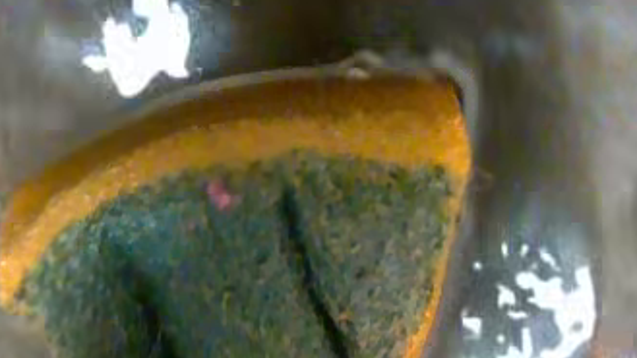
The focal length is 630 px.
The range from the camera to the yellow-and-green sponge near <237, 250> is 3 in.
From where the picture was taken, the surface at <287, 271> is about 3 in away.
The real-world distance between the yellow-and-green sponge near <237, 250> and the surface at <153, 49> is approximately 1 in.
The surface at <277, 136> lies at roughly 3 in from the camera.
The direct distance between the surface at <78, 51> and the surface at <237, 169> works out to 1 in.
